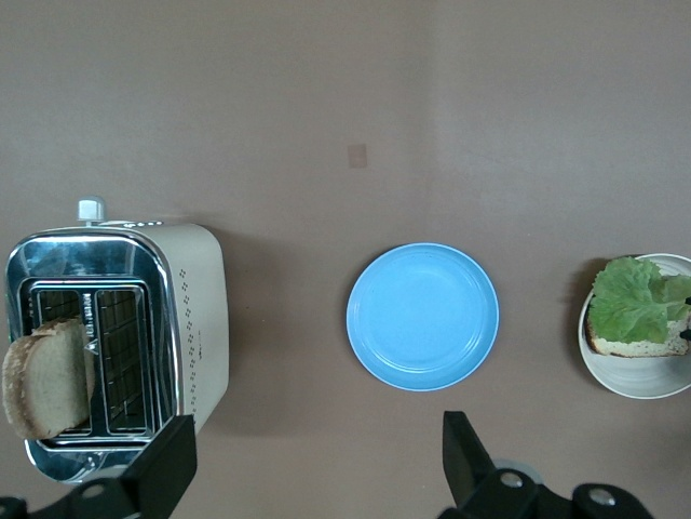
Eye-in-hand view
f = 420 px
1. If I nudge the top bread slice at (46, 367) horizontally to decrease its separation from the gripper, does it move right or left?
right
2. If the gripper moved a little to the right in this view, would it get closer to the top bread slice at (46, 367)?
no
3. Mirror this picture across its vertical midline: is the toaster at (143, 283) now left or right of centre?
right
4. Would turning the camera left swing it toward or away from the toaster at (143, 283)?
toward
